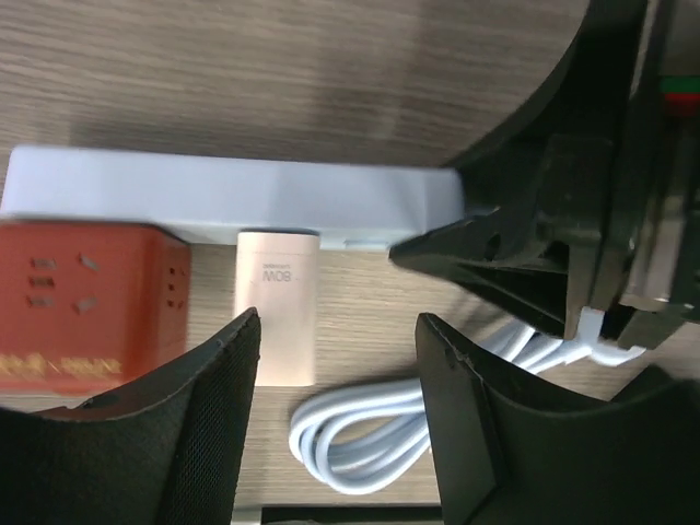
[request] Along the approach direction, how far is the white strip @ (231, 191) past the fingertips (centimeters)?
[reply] 3.8 cm.
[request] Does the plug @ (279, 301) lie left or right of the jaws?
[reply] Left.
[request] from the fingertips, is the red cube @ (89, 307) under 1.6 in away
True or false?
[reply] False.
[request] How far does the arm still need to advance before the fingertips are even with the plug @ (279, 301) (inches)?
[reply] 0.3 in.
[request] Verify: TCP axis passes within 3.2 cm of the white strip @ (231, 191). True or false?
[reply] False.
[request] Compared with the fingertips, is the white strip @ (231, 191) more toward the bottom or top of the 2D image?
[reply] Top.
